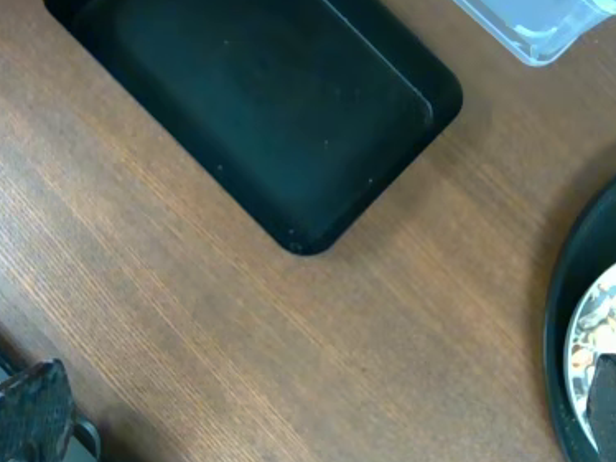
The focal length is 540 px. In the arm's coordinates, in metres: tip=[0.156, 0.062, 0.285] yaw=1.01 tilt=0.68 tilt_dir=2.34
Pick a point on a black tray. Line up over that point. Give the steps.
Black tray: pixel (238, 30)
Spot straight below the gripper: (254, 328)
Error right in the picture ~ -0.023 m
Error up in the picture ~ 0.228 m
Picture right, in the arm's axes = (cos(yaw), sin(yaw)) = (cos(1.01), sin(1.01)) = (0.532, 0.847)
Picture up, in the arm's axes = (-sin(yaw), cos(yaw)) = (-0.847, 0.532)
Move = error right * picture right + error up * picture up = -0.023 * (0.532, 0.847) + 0.228 * (-0.847, 0.532) = (-0.205, 0.102) m
Goal = tip + move = (0.156, 0.062) + (-0.205, 0.102) = (-0.049, 0.164) m
Length of the move = sqrt((-0.205)**2 + 0.102**2) = 0.229 m
Already lined up (within 0.02 m)? 0.229 >= 0.02, so no
